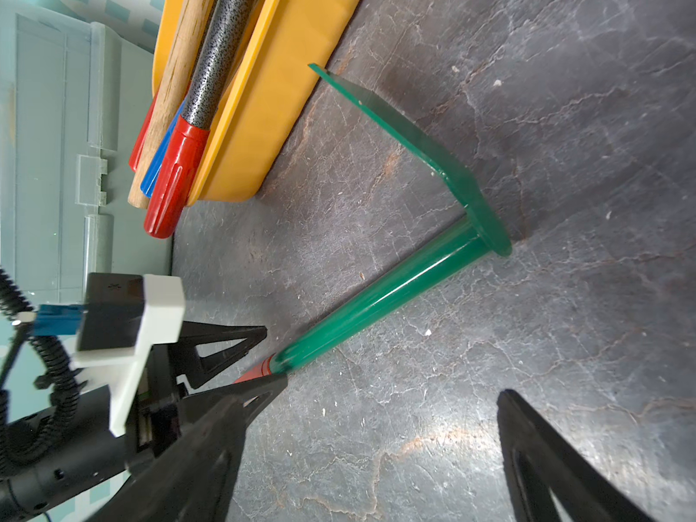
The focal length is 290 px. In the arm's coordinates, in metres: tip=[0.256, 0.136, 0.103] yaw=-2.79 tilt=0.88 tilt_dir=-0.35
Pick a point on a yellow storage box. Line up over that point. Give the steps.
Yellow storage box: at (272, 113)
Going straight down, the gripper lands at: (483, 357)
Error right in the image ~ -0.155 m
Error up in the image ~ 0.168 m
Image right, in the arm's axes = (cos(yaw), sin(yaw)) = (cos(-2.79), sin(-2.79)) = (-0.939, -0.344)
Image up, in the arm's axes = (-sin(yaw), cos(yaw)) = (0.344, -0.939)
Move = error right * image right + error up * image up = -0.155 * (-0.939, -0.344) + 0.168 * (0.344, -0.939) = (0.203, -0.104) m
Goal = tip + move = (0.256, 0.136) + (0.203, -0.104) = (0.459, 0.032) m
Distance to move = sqrt(0.203**2 + (-0.104)**2) = 0.228 m
Lined up already (within 0.02 m)? 0.228 >= 0.02, so no
